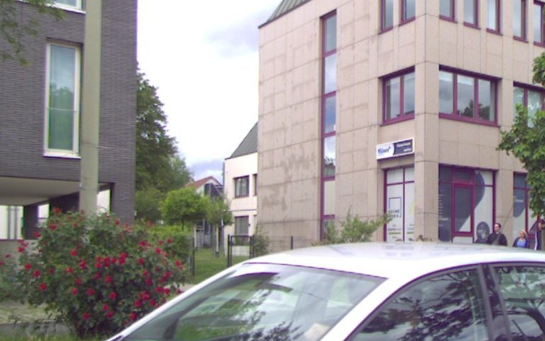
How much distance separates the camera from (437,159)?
23256 mm

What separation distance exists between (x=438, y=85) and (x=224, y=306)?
25.1m

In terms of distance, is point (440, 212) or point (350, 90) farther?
point (350, 90)

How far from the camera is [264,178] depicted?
33129 mm

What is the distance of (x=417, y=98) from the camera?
23.7 meters

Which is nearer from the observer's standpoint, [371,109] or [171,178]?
[371,109]

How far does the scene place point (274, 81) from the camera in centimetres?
3279

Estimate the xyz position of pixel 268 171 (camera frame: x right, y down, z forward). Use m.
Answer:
(-0.06, 0.09, 32.74)

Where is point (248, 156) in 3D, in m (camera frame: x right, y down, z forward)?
(-1.84, -1.08, 59.47)

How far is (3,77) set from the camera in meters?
17.0

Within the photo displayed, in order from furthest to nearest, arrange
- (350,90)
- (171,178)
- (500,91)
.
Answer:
1. (171,178)
2. (350,90)
3. (500,91)

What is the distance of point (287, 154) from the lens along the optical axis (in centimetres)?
3132

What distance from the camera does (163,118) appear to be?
60572 millimetres

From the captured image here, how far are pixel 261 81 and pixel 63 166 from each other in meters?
17.6

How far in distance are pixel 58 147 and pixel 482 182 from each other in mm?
14590

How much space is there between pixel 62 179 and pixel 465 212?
13546 millimetres

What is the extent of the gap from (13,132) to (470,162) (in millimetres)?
14742

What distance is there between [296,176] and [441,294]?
2729 cm

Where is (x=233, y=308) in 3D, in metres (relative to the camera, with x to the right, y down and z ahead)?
(-0.19, 0.69, 3.64)

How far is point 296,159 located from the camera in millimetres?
30574

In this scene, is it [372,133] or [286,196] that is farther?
[286,196]

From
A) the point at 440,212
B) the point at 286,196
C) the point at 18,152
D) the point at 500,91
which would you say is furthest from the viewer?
the point at 286,196

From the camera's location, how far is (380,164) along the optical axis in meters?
25.5
